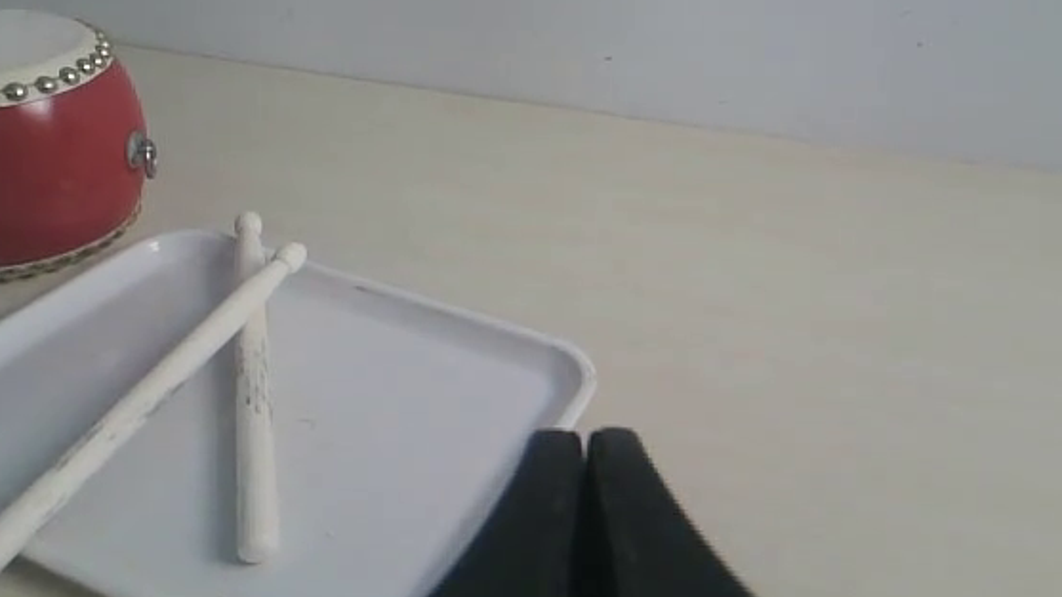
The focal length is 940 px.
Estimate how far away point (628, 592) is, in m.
0.08
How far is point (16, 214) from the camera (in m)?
0.46
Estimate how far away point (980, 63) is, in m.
0.62
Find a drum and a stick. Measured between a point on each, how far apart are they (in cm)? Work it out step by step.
Drum: at (61, 149), depth ≈ 45.6 cm
Stick: at (40, 502), depth ≈ 32.9 cm
Offset across the image ≈ 14.8 cm
Depth offset = 45.6 - 32.9 = 12.7 cm
Total distance = √(offset across the image² + depth offset²) = √(14.8² + 12.7²) = 19.5 cm
